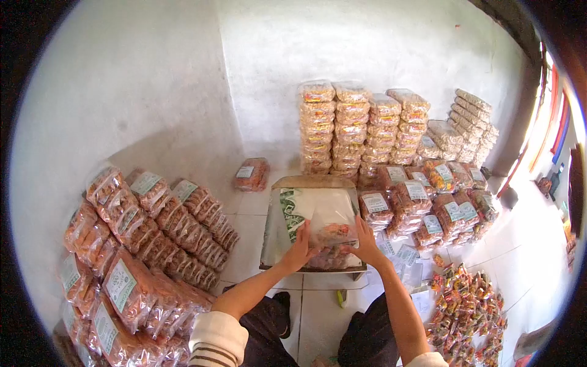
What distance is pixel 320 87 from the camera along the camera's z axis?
2.470ft

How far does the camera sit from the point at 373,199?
78.4 centimetres

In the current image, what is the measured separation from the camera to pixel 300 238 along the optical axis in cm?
51.4

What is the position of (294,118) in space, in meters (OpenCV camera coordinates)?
(-0.009, -0.426, 1.053)

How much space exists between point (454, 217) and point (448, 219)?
0.04 m

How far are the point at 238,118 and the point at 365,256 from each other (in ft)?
3.33

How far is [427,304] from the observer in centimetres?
57.3

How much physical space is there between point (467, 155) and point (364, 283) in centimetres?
98.8

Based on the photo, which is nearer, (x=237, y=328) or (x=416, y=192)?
(x=237, y=328)

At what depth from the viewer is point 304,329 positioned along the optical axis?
595 mm

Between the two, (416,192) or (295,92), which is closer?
(416,192)

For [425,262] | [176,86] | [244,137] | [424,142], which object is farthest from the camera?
[244,137]

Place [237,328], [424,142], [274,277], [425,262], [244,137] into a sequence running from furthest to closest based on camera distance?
[244,137]
[424,142]
[425,262]
[274,277]
[237,328]

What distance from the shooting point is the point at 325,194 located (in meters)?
0.85

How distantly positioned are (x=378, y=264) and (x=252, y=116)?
103.2 centimetres

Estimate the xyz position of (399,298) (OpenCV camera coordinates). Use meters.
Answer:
(0.216, 0.227, 0.301)

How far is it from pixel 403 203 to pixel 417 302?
46.5 cm

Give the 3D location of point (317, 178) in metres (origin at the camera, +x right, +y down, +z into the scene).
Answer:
(0.093, -0.054, 0.840)

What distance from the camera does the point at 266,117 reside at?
1.06 metres

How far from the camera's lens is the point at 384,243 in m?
0.84

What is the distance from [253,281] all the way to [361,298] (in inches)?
21.54

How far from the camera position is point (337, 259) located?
559mm

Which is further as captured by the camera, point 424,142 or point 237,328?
point 424,142
